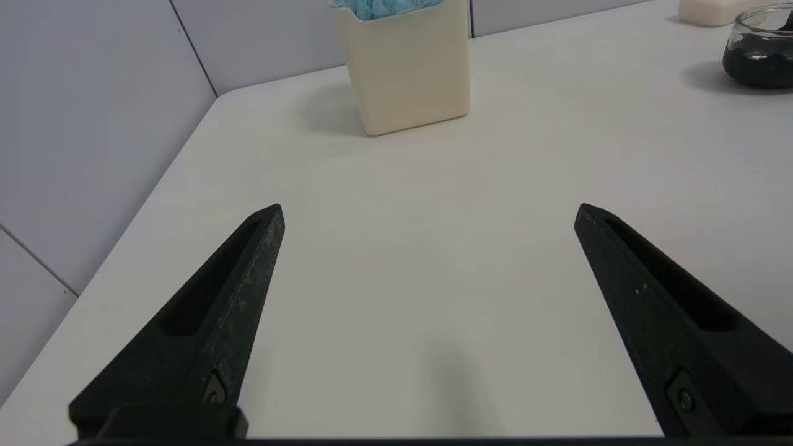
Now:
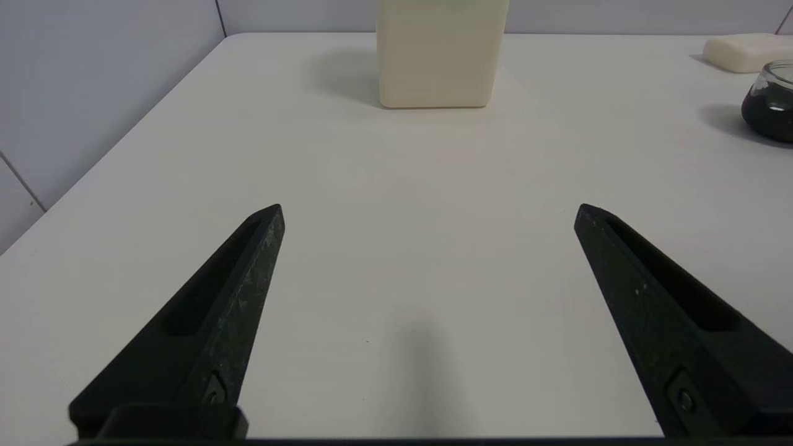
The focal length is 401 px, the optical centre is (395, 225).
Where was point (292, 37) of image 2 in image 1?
[276, 84]
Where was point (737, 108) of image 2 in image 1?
[718, 63]
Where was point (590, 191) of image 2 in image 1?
[583, 181]
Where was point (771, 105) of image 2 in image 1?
[750, 55]
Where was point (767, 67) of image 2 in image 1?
[738, 19]
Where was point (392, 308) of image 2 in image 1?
[403, 330]
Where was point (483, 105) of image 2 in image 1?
[465, 113]
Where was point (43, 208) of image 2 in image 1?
[76, 294]
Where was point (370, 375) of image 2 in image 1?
[390, 398]
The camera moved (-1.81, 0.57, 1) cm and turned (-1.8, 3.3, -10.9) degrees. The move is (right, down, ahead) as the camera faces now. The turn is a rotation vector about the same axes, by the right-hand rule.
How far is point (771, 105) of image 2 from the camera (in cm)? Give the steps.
In image 1: (750, 55)
Lens distortion: small
Without the rotation = (750, 55) rotated by (1.8, -3.3, 10.9) degrees = (740, 115)
Shift in x = 740 − 771 = -31 px
Pixels from centre = 740 − 395 = 345 px
Depth = (focal length × move right − pixels from centre × move ahead) / shift = (401 × (-1.81) − 345 × 1) / (-31) = (-725.81 − 345) / (-31) = -1070.81 / (-31) = 34.5 cm
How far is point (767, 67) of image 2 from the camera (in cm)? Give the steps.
In image 1: (738, 19)
Lens distortion: small
Without the rotation = (738, 19) rotated by (1.8, -3.3, 10.9) degrees = (736, 78)
Shift in x = 736 − 767 = -31 px
Pixels from centre = 736 − 395 = 341 px
Depth = (focal length × move right − pixels from centre × move ahead) / shift = (401 × (-1.81) − 341 × 1) / (-31) = (-725.81 − 341) / (-31) = -1066.81 / (-31) = 34.4 cm
